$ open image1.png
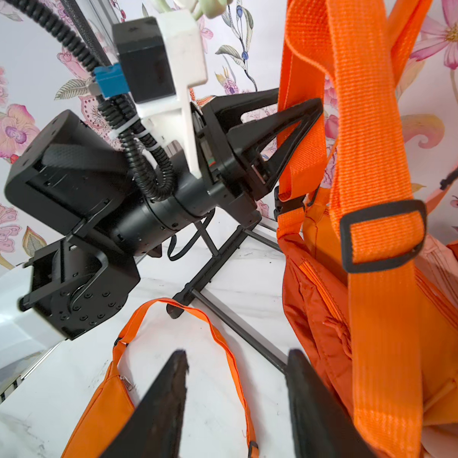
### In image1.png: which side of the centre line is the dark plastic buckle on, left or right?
right

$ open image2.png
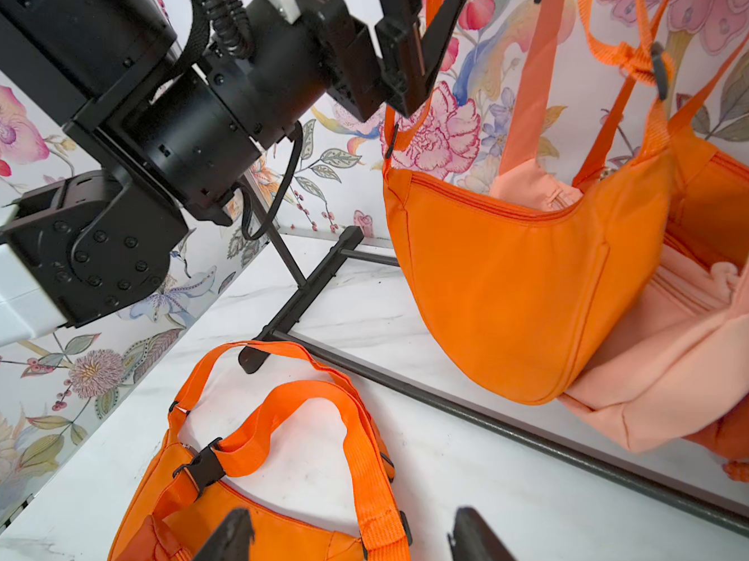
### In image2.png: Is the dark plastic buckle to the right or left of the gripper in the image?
left

